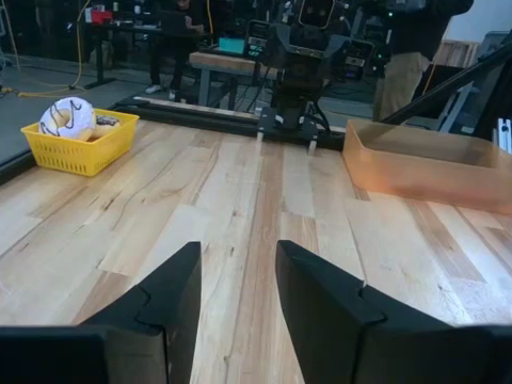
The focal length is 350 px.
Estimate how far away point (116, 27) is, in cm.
434.7
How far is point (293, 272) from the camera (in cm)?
8.9
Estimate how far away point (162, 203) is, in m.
0.450
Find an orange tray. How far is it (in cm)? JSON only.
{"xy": [416, 163], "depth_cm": 50.7}
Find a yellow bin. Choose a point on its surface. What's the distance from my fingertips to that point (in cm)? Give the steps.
Where the fingertips would meet: pixel (243, 255), depth ≈ 11.0 cm
Yellow bin: pixel (82, 158), depth ≈ 47.8 cm
Forward = object depth - fingertip depth = 47.8 - 11.0 = 36.8 cm
Right of the fingertips ≈ -18.8 cm
Down from the fingertips ≈ -7.0 cm
Straight-line distance = sqrt(forward^2 + right^2 + down^2) = sqrt(36.8^2 + (-18.8)^2 + (-7.0)^2) = 41.9 cm
